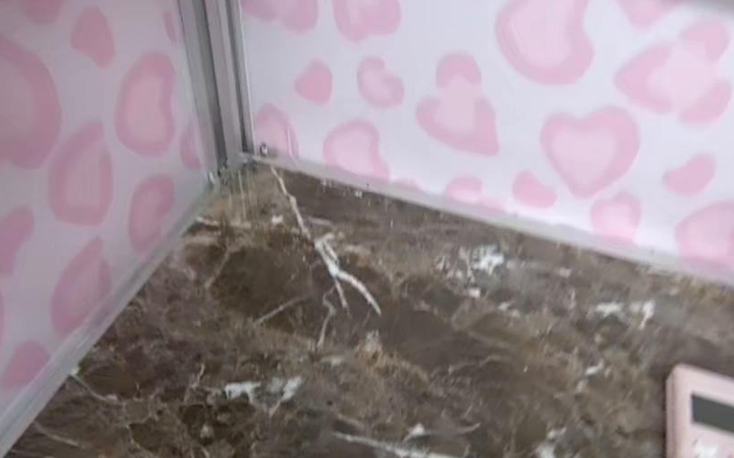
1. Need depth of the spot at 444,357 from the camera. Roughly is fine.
The spot at 444,357 sits about 375 mm away.
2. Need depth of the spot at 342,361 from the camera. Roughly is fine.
The spot at 342,361 sits about 371 mm away.
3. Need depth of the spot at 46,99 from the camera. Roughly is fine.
The spot at 46,99 sits about 377 mm away.
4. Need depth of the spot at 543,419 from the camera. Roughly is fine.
The spot at 543,419 sits about 341 mm away.
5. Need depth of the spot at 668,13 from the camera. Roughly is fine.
The spot at 668,13 sits about 383 mm away.
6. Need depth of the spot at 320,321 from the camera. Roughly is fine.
The spot at 320,321 sits about 395 mm away.
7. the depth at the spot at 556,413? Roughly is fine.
Roughly 345 mm from the viewpoint.
